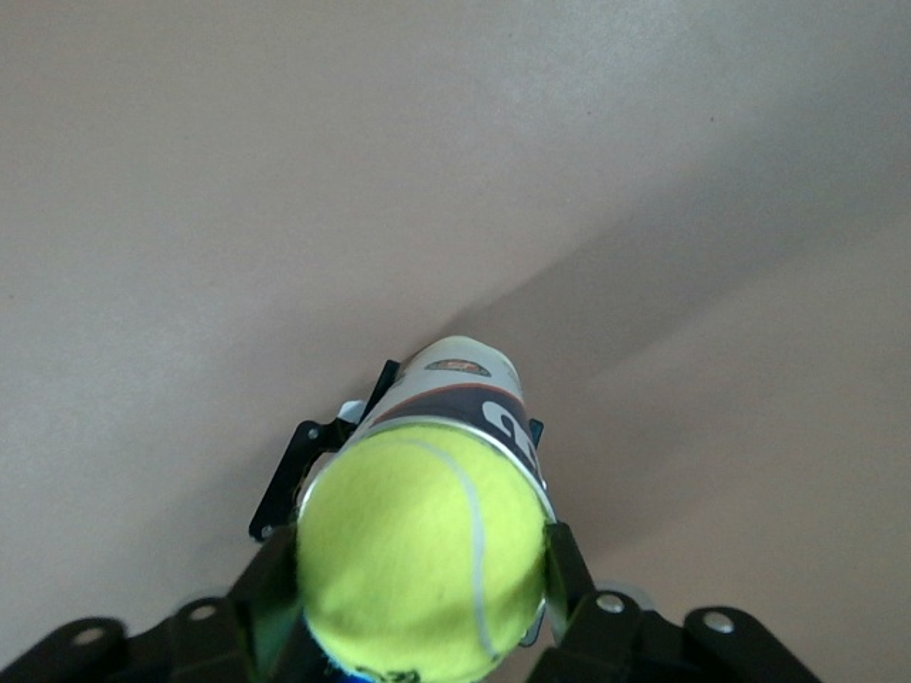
To line the gripper up with the tennis ball at (423, 548), it needs to move 0.002 meters to the right.
From the lens, the tennis ball at (423, 548) is about 0.130 meters away.
